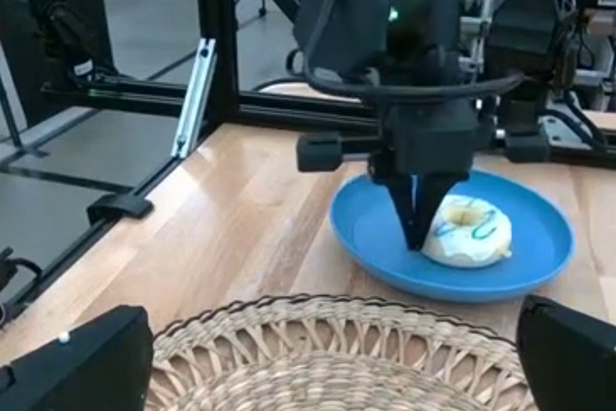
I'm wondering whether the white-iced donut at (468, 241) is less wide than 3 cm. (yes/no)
no
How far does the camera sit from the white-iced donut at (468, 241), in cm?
Looks like 41.3 cm.
